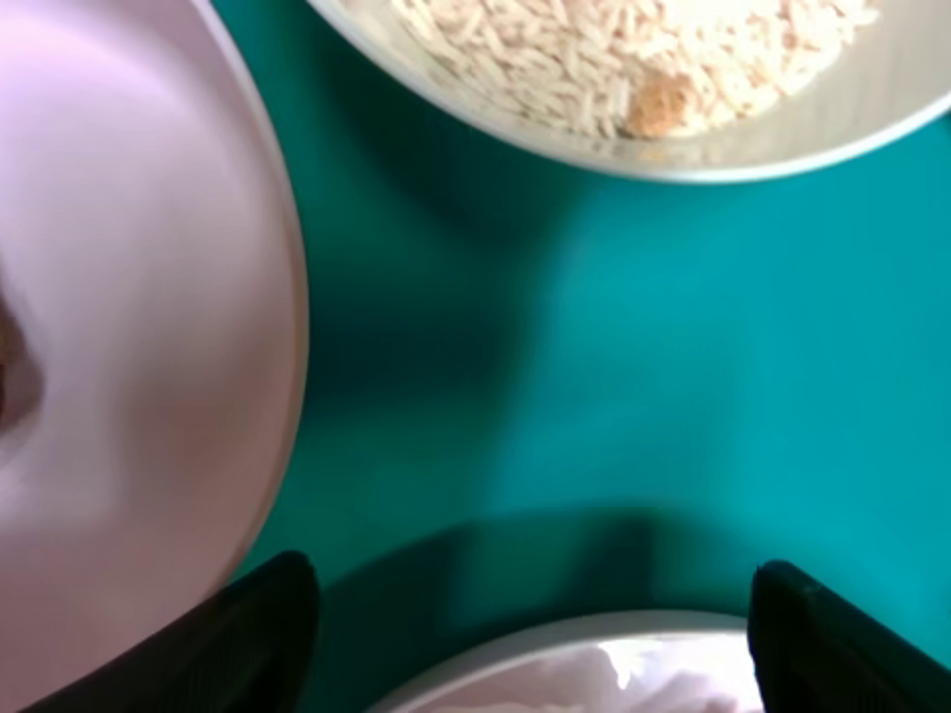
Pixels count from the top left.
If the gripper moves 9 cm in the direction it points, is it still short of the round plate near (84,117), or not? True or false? false
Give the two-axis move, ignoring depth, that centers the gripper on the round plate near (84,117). left 7.9 cm, up 6.1 cm
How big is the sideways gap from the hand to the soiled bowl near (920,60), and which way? right 5.4 cm
